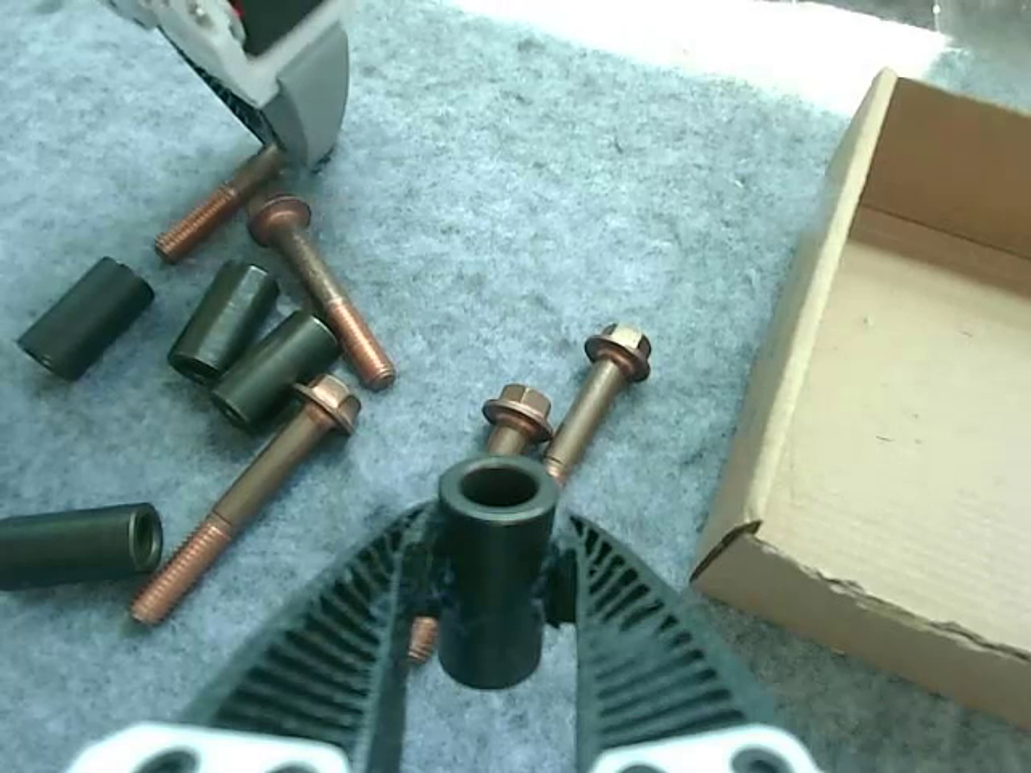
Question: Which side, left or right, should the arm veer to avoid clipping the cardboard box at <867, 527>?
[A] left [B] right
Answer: A

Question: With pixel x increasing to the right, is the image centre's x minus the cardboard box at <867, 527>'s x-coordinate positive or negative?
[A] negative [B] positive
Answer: A

